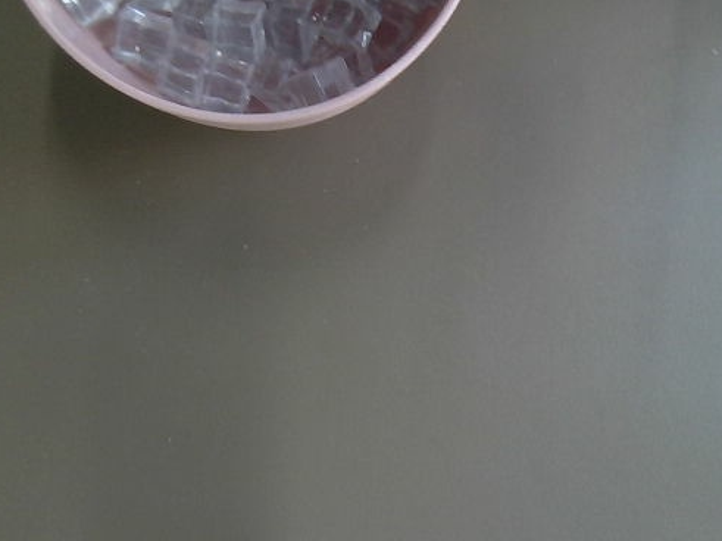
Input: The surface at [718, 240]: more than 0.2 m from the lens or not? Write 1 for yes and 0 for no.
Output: 1
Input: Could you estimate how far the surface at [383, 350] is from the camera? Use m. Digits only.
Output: 0.352
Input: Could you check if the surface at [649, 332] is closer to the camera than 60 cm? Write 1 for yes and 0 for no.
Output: 1
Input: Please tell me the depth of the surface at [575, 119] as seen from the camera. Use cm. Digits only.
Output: 35.9
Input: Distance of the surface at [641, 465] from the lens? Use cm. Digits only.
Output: 35.4
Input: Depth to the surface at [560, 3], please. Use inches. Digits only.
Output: 14.2
